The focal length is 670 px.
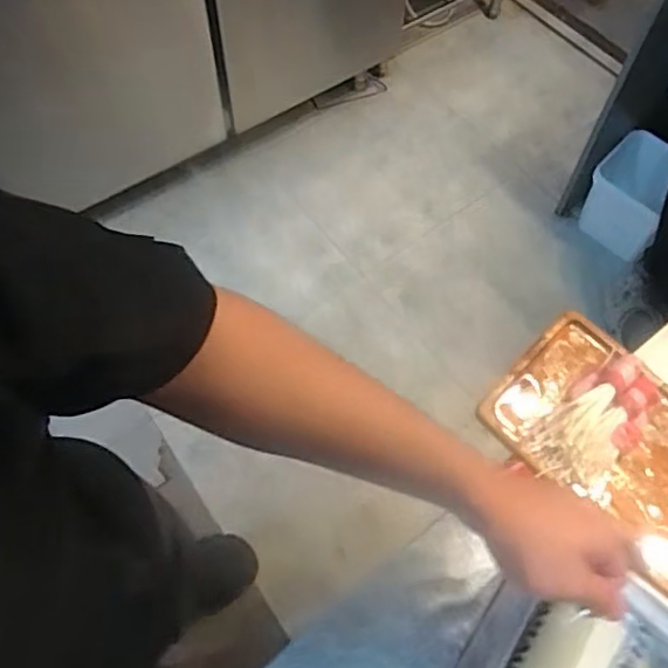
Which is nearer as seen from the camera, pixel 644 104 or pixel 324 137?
pixel 644 104

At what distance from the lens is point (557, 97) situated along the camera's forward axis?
2.003 metres

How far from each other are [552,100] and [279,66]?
0.911 meters

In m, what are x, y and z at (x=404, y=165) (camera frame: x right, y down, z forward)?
(0.205, -0.502, 1.898)

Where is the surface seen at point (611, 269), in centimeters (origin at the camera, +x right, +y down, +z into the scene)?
(73.0, -18.0, 173.1)

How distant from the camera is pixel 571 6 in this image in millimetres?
2230

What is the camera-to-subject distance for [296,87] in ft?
5.710

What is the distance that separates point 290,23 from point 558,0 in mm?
1251

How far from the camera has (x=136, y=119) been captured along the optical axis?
148.9 cm

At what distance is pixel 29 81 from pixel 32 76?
0.036ft

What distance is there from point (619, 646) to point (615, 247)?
137.0cm

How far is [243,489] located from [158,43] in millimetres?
961

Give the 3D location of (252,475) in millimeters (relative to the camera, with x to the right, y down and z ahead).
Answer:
(-165, 271, 1503)

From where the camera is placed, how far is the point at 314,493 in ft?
4.812

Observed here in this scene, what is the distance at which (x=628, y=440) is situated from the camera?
0.718 meters

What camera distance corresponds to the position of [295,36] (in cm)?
159.7

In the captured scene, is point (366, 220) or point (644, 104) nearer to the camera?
point (644, 104)

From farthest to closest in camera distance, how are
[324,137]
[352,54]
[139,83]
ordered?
[324,137] → [352,54] → [139,83]

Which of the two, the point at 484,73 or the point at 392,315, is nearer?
the point at 392,315

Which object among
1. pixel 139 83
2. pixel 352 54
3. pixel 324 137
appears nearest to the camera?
pixel 139 83

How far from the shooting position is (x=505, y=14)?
2.192 metres

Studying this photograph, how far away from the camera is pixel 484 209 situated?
183.3cm

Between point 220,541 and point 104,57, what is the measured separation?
3.348 ft
